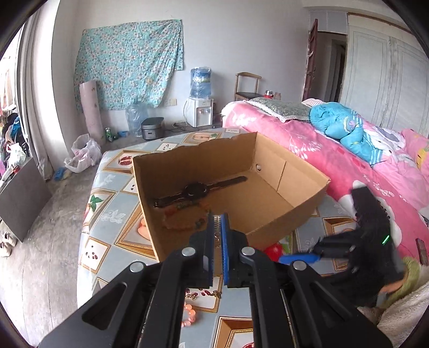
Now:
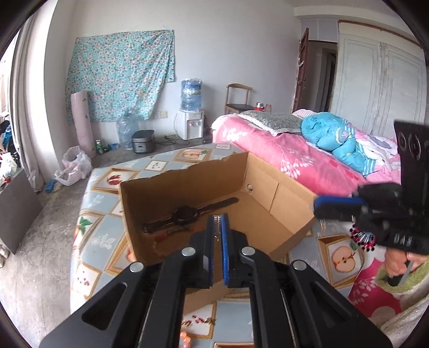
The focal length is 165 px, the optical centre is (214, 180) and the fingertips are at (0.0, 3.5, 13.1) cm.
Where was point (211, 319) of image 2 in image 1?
[217, 292]
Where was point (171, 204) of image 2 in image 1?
[181, 181]
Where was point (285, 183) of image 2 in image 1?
[293, 162]
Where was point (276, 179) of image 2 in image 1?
[283, 158]
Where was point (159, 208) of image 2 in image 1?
[170, 184]
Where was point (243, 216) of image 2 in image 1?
[251, 194]
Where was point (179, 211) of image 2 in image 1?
[189, 188]
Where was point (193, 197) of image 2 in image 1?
[203, 175]
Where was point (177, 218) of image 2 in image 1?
[188, 193]
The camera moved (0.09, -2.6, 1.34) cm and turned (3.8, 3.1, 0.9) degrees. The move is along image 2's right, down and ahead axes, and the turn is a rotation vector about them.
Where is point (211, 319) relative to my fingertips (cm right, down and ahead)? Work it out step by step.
Match in image 1: (217, 292)
Lens distortion: too large to triangulate
Estimated depth: about 17.7 cm
Right of the camera: about -0.4 cm
Down from the camera: about 20.3 cm
From the fingertips = (right, down, depth) - fingertips = (-0.4, 20.3, 17.7) - (0.0, 3.5, 13.1) = (-0.4, 16.8, 4.6) cm
Between the fingers? no
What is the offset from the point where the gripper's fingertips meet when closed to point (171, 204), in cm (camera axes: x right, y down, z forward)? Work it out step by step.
Match in image 1: (181, 181)
Lens distortion: too large to triangulate
Estimated depth: about 33.6 cm
Right of the camera: about -9.1 cm
Down from the camera: about 5.2 cm
From the fingertips = (right, down, depth) - fingertips = (-9.1, 5.2, 33.6) - (0.0, 3.5, 13.1) = (-9.1, 1.7, 20.5) cm
Between the fingers? no
